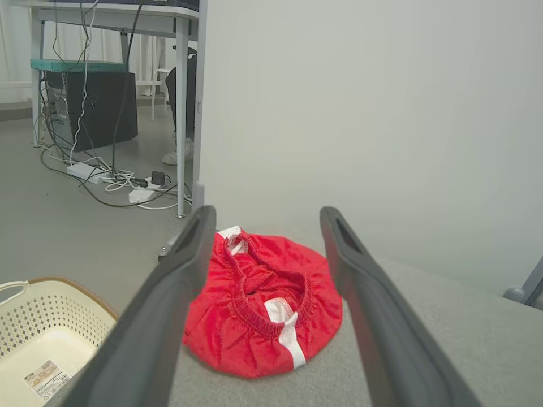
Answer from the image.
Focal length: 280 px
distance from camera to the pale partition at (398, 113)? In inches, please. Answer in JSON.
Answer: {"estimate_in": 25.4}
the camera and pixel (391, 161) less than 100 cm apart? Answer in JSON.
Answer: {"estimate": true}
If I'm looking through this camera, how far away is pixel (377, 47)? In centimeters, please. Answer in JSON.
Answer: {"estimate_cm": 61.4}
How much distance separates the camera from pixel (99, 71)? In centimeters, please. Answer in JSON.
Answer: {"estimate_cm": 181.6}
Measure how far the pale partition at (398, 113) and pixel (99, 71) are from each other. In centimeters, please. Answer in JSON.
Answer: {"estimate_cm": 198.5}
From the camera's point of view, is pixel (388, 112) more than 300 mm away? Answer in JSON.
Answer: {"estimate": true}
